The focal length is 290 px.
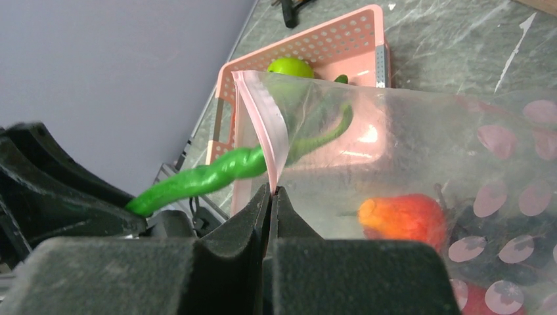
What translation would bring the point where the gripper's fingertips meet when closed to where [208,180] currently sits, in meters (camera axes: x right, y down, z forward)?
(-0.049, -0.001, 0.058)

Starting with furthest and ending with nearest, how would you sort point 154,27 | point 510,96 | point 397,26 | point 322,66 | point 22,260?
point 154,27, point 322,66, point 397,26, point 510,96, point 22,260

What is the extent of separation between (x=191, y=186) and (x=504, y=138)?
0.281 m

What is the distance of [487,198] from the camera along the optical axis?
0.254 m

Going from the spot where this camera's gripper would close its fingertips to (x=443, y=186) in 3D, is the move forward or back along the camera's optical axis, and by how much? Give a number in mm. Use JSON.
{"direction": "forward", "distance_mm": 103}

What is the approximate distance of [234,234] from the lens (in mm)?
83

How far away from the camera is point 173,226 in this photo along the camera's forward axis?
0.413 meters

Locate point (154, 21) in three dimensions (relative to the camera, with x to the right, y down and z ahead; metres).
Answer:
(-0.263, -0.272, 0.573)

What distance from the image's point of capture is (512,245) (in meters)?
0.255

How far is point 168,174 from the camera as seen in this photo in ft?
2.233

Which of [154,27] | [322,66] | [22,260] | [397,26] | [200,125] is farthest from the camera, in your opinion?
[200,125]

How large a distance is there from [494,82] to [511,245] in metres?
0.189

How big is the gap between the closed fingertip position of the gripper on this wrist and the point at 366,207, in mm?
120

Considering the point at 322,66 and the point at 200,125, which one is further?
the point at 200,125

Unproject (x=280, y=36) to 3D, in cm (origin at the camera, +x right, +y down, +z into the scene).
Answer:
(-0.6, -24.0, 57.0)

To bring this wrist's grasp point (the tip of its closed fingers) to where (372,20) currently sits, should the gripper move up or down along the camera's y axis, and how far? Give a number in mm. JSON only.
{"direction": "up", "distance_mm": 199}

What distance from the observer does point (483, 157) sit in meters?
0.257

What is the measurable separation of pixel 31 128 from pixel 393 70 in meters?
0.417

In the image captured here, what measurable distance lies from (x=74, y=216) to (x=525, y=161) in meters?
0.393

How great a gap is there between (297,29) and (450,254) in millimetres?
462

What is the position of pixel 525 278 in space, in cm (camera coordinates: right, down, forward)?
(22.0, 11.1, 25.6)

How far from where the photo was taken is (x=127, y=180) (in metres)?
0.658

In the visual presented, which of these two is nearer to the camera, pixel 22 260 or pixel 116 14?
pixel 22 260

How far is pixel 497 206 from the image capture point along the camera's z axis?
25.4 centimetres

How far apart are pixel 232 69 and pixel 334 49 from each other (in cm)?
18.9

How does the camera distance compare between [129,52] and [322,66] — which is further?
[129,52]

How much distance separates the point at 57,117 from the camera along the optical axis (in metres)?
0.524
